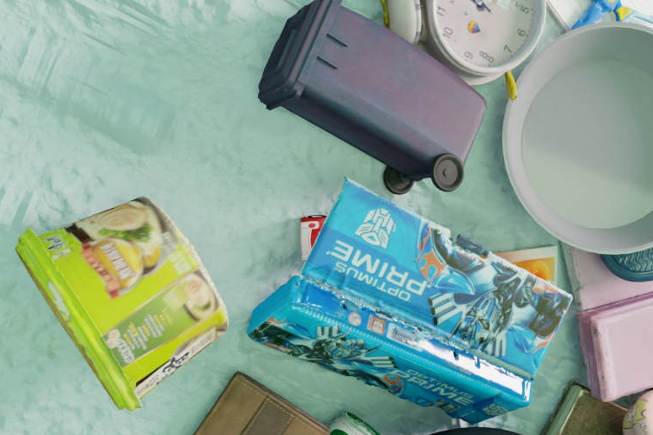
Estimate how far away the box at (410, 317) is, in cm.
67.2
